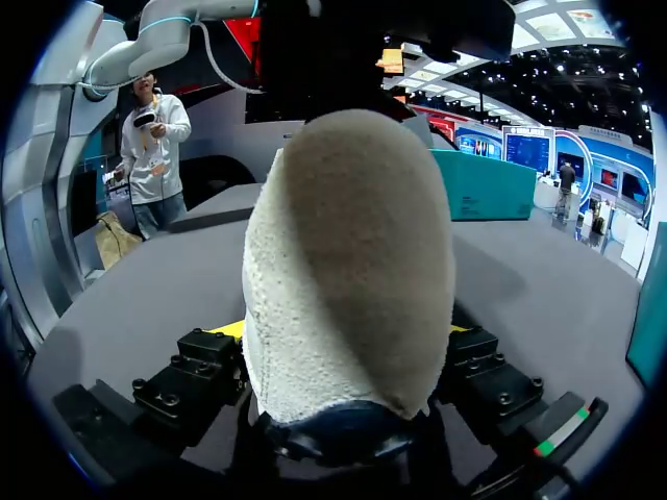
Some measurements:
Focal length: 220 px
* **true distance the surface at x=504, y=263 to the surface at x=296, y=227 (inches):** 12.0
* **estimated 3D distance, the surface at x=162, y=340 to the surface at x=500, y=98 (inches):** 321.0
* **spatial distance the surface at x=197, y=323 to the surface at x=456, y=260 (inches):** 11.5
